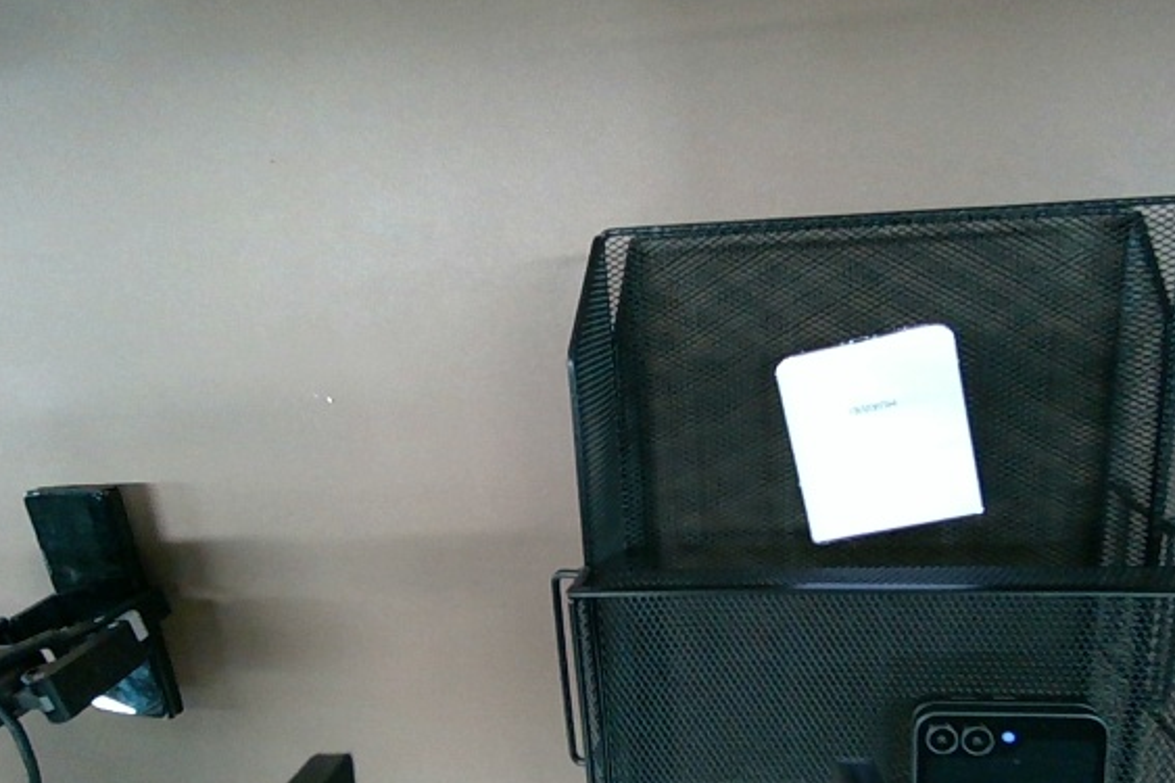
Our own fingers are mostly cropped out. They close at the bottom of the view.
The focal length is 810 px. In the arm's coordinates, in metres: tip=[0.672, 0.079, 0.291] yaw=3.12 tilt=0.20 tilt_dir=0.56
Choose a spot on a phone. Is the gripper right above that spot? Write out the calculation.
Phone: at (1009, 773)
Going straight down, the gripper lands at: (717, 476)
Error right in the image ≈ 0.125 m
Error up in the image ≈ -0.084 m
Image right, in the arm's axes = (cos(yaw), sin(yaw)) = (cos(3.12), sin(3.12)) = (-1.000, 0.022)
Image up, in the arm's axes = (-sin(yaw), cos(yaw)) = (-0.022, -1.000)
Move = error right × image right + error up × image up = 0.125 × (-1.000, 0.022) + (-0.084) × (-0.022, -1.000) = (-0.123, 0.087) m
Goal = tip + move = (0.672, 0.079) + (-0.123, 0.087) = (0.549, 0.166) m
Distance to move = √((-0.123)² + 0.087²) = 0.151 m
Lined up (within 0.02 m)? 0.151 ≥ 0.02, so no
